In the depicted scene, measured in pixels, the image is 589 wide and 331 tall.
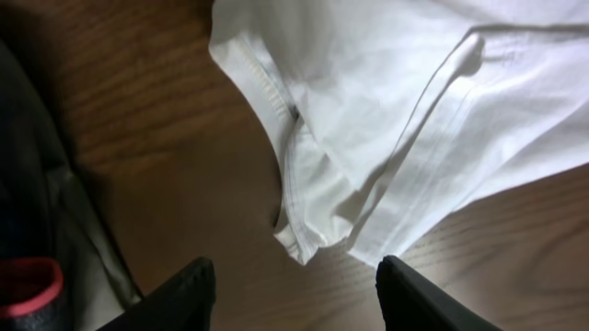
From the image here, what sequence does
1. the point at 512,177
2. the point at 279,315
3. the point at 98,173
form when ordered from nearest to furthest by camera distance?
the point at 512,177 → the point at 98,173 → the point at 279,315

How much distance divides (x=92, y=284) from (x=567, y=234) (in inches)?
14.76

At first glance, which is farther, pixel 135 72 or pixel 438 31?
pixel 135 72

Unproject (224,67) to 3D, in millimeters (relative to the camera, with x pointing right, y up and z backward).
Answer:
(-50, 68, -205)

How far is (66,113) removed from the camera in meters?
0.224

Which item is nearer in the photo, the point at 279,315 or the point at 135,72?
the point at 135,72

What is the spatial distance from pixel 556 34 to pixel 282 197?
213mm

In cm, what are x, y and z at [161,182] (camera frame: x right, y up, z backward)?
(-10.8, -1.3, -23.7)

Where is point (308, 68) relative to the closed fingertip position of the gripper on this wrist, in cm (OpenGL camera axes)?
(0.9, 9.7, -9.9)

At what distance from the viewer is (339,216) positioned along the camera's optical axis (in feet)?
0.778

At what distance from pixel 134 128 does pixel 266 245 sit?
0.451ft

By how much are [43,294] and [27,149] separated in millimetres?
90

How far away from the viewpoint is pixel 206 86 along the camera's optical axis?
0.214 m

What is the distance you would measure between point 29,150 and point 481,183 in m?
0.301

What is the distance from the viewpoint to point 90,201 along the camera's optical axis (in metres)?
0.244

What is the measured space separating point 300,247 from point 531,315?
0.209m

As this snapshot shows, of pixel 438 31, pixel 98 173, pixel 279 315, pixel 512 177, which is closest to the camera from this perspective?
pixel 438 31

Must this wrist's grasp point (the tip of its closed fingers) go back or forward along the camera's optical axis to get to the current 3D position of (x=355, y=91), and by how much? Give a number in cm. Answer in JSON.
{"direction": "forward", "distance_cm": 10.0}

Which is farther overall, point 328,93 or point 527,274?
point 527,274

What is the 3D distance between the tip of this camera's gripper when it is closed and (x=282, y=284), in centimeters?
17.8

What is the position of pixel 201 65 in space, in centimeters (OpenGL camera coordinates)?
(-6.7, 7.1, -21.0)

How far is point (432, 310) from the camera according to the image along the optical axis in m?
0.061

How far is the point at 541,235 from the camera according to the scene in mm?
234

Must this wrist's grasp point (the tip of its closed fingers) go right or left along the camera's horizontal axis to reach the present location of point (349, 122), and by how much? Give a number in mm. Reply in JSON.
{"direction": "right", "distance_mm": 36}

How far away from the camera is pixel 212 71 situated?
21.0 centimetres

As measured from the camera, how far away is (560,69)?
193mm

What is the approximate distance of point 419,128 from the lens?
21.1 centimetres
